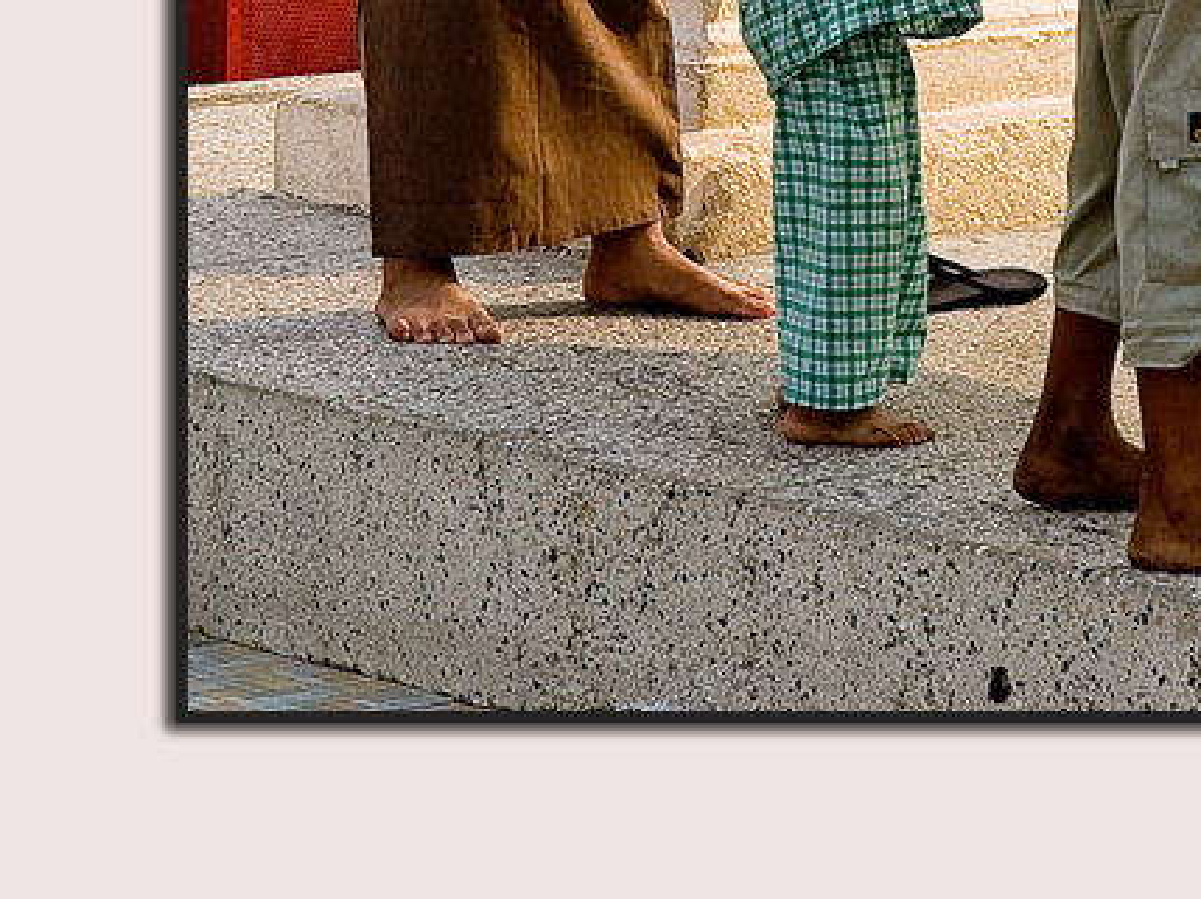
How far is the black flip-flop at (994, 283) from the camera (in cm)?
844.8
